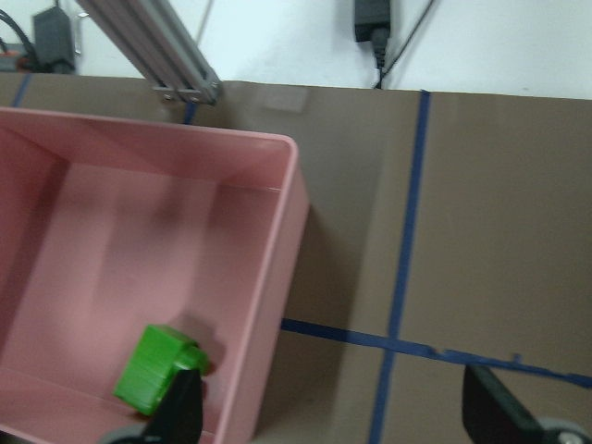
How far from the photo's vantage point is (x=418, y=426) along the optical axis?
12.98 inches

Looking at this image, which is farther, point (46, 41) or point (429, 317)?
point (46, 41)

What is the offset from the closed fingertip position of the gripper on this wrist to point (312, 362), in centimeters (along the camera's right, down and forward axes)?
(0.0, 5.9, 19.8)

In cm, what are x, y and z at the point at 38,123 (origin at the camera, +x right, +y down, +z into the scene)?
(-23.7, -9.0, 39.1)

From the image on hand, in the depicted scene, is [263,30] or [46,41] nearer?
[263,30]

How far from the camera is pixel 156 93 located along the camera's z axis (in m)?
0.47

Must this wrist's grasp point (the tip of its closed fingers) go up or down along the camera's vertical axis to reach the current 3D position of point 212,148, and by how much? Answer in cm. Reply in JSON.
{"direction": "up", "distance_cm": 11.8}

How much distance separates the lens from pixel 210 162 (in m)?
0.38

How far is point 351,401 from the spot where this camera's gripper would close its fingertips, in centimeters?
20.6

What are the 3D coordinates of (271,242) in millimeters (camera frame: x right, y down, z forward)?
(-18, 14, 287)

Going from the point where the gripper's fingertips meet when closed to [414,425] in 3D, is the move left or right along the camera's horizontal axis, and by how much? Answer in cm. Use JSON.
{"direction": "right", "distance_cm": 7.8}

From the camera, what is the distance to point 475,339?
338 mm

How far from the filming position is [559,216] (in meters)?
0.35

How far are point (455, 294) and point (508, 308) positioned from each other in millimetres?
40

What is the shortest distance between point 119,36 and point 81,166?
0.515ft

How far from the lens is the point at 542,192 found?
358 millimetres

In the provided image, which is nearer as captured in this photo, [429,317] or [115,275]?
[429,317]

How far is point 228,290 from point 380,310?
5.34 inches

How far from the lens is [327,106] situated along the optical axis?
422 mm

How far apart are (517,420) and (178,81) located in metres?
0.41

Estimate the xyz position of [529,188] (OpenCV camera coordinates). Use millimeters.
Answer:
(194, -28, 361)

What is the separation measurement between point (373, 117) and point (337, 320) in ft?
0.63

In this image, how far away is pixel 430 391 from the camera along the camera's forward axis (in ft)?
1.10

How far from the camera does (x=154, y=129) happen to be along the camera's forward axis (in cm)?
34.6

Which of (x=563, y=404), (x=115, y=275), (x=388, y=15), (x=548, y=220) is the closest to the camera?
(x=563, y=404)

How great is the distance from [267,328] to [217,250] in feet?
0.36

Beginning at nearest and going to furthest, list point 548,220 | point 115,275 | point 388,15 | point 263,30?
point 548,220 → point 115,275 → point 388,15 → point 263,30
